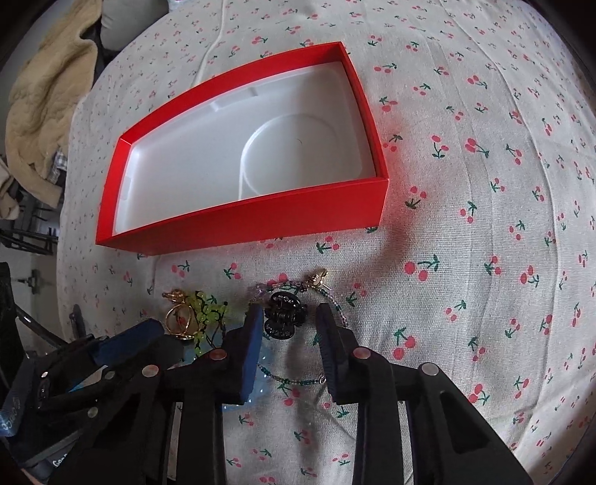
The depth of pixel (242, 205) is 8.3 cm.
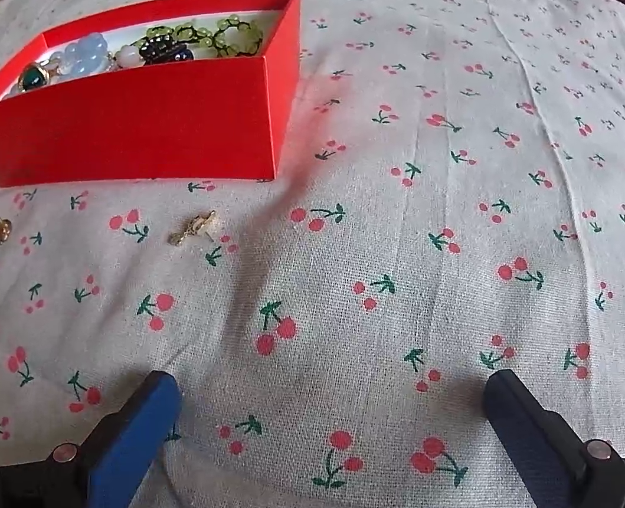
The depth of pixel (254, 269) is 12.5 cm.
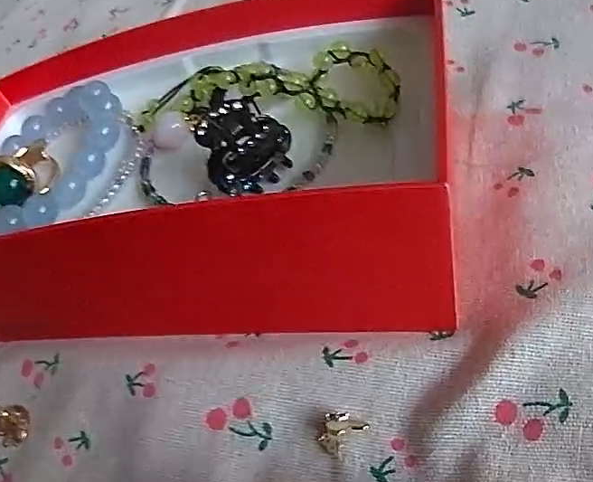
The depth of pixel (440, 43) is 12.8 cm.
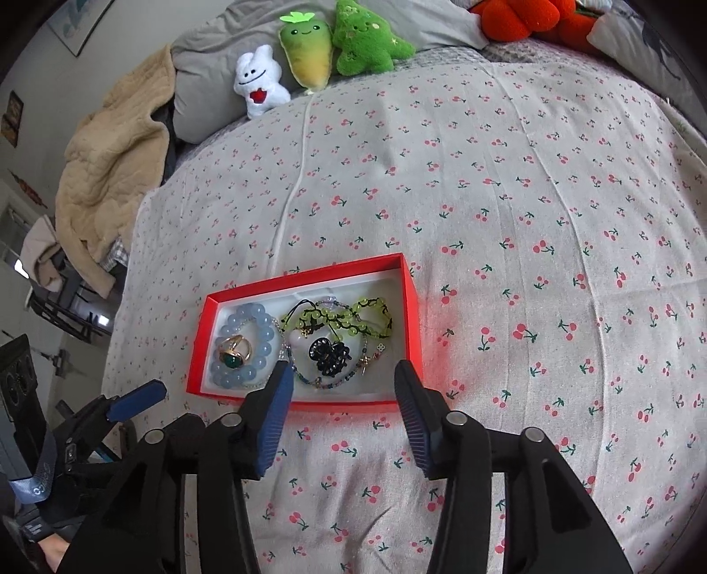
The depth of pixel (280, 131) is 37.4 cm.
